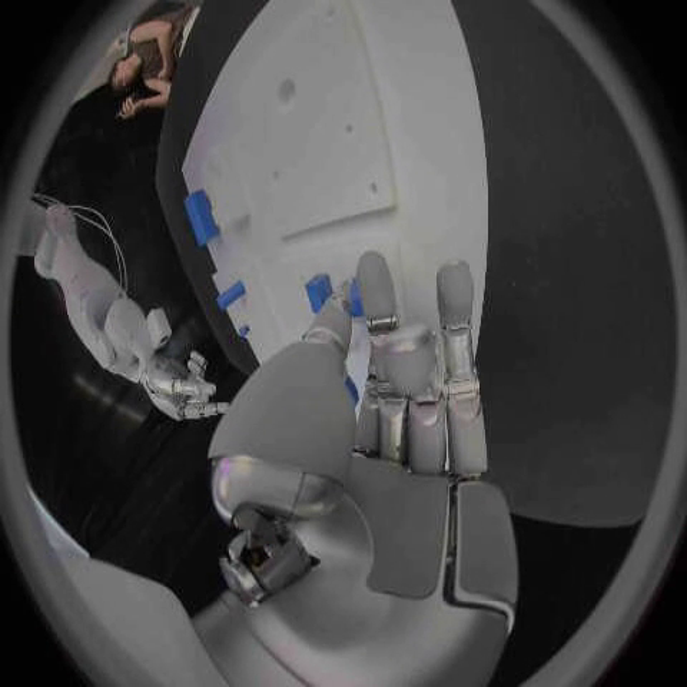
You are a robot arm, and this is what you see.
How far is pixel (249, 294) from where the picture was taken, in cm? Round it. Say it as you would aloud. Twenty-five centimetres.
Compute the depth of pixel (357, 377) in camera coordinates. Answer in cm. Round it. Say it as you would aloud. Twenty-two centimetres.
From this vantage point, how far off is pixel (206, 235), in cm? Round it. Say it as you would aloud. Twenty-one centimetres.
